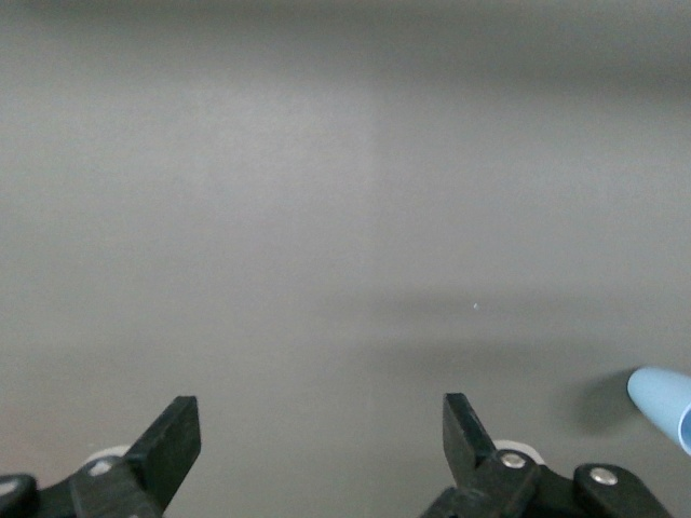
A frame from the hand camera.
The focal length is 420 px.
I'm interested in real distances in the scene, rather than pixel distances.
Input: Please estimate how far the point at (73, 39) lies from the point at (606, 255). Roughly is fine. Don't use digits.
Output: Twenty-eight inches.
Input: Please estimate how far the point at (595, 407) lies from the point at (492, 371). Roughly is fine. Don't use digits.
Output: Six inches.
Input: Please estimate how far the point at (523, 41) lies from the point at (252, 248). Roughly is fine. Don't use digits.
Output: Sixteen inches.
Input: I want to know how far the point at (492, 371) is from the camera. Roughly is fine. Don't use digits.
Output: Twenty-two inches.
Input: What's the depth of the point at (606, 255) in this frame? Roughly is fine. Don't use digits.
Output: Twenty-one inches.
Input: What distance separates the point at (252, 248) from the camera? Roughly is fine. Don't use digits.
Output: Twenty-one inches.
Input: Give the depth of the point at (350, 164) relative to the camera. Roughly is fine. Don't use digits.
Output: Twenty inches.
